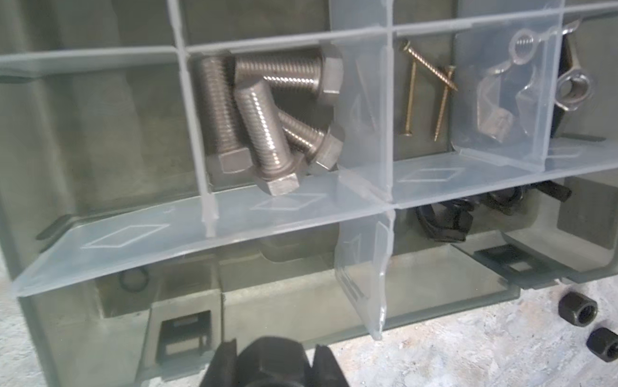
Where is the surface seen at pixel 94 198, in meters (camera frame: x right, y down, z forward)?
(-0.109, 0.002, 0.149)

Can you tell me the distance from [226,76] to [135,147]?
2.24 inches

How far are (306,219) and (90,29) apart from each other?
0.410ft

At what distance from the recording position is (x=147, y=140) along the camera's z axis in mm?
150

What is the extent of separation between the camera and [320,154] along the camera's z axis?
0.155m

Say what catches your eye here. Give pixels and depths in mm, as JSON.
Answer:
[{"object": "black hex nut", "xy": [274, 385], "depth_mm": 81}, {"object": "grey-green organizer case", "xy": [86, 370], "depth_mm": 138}]

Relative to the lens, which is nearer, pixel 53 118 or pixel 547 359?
pixel 53 118

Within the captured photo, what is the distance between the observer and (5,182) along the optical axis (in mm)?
105

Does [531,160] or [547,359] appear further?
[547,359]

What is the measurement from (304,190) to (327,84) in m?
0.048

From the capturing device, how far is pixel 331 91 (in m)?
0.148

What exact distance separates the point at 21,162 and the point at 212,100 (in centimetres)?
8.2

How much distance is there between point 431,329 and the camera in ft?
0.808

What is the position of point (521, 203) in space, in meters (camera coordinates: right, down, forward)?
(0.140, 0.006, 0.234)

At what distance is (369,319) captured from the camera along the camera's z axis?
0.516ft

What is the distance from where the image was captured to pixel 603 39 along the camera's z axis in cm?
21.7

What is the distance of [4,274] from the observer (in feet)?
0.483

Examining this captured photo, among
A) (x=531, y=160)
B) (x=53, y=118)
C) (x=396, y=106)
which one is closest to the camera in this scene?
(x=53, y=118)
